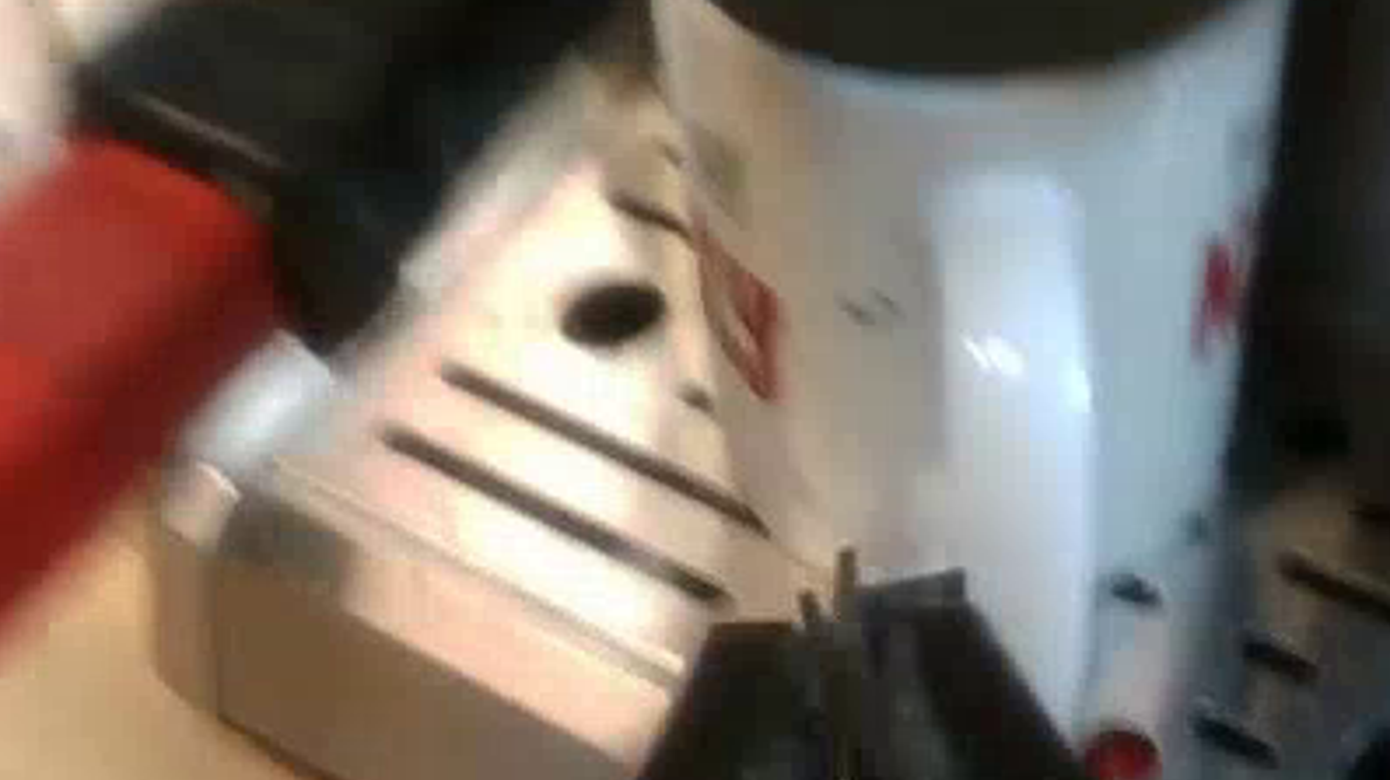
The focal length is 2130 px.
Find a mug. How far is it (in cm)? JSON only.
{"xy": [968, 68], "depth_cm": 26.2}
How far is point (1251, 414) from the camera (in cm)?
34.5
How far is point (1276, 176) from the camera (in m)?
0.344
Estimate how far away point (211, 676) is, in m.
0.353
